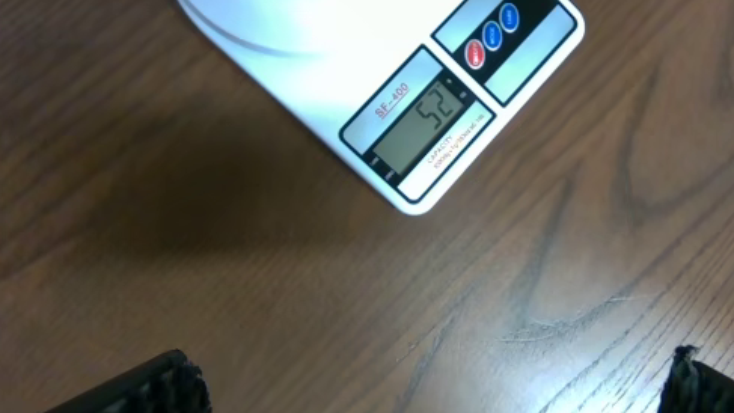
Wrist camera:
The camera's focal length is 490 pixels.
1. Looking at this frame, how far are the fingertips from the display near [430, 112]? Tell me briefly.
Right now, the display near [430, 112] is 189 mm from the gripper tips.
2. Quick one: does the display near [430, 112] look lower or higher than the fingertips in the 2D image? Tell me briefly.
In the 2D image, the display near [430, 112] appears higher than the fingertips.
